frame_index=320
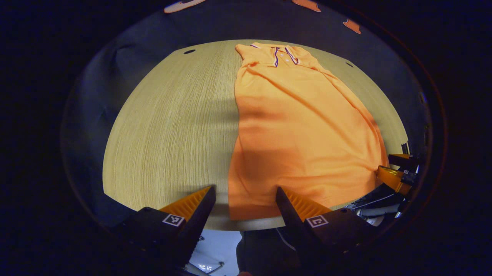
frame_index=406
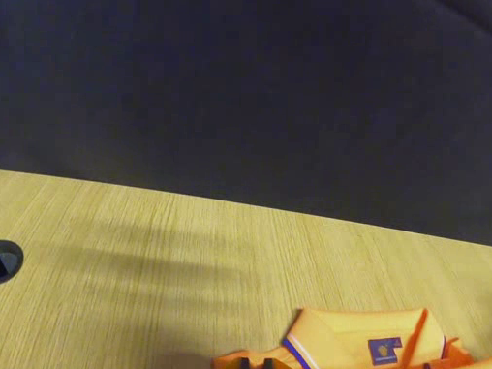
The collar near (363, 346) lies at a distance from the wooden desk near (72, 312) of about 10.3 inches.
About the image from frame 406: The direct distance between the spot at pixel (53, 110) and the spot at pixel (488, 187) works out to 21.3 inches.
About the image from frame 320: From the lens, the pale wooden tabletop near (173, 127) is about 7.4 inches away.
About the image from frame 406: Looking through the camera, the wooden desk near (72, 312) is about 8.2 inches away.
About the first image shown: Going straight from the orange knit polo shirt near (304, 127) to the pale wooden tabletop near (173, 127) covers 8.6 inches.
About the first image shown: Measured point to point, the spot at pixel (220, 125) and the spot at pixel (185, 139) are 2.4 inches apart.
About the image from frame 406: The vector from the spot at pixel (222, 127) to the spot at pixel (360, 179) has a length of 6.6 inches.
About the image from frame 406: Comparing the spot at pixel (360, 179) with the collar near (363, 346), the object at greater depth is the spot at pixel (360, 179).
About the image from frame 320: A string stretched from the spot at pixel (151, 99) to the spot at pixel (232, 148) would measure 10.5 inches.
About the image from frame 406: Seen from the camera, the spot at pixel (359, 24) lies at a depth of 8.8 inches.
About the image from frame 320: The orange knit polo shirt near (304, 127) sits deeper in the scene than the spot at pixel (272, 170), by 1.0 inches.
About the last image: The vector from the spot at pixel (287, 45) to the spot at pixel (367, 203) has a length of 9.1 inches.
